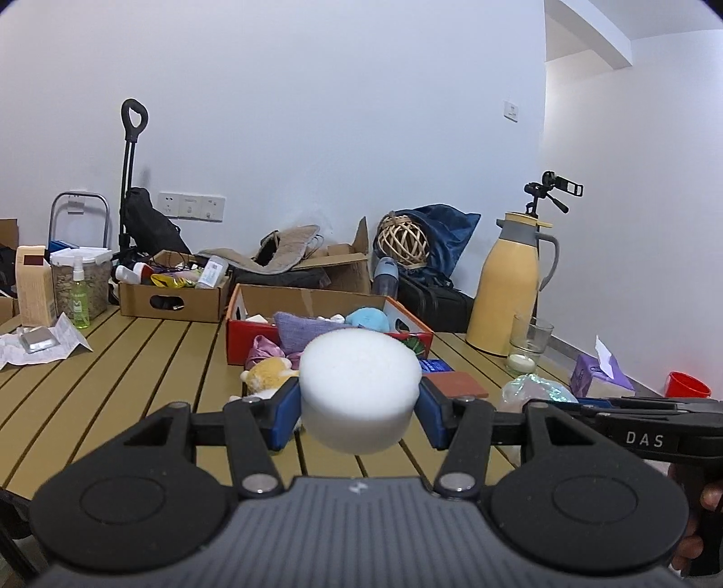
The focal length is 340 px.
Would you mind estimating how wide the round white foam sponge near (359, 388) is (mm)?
49 mm wide.
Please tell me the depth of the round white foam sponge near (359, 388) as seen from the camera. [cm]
Looks like 12.9 cm.
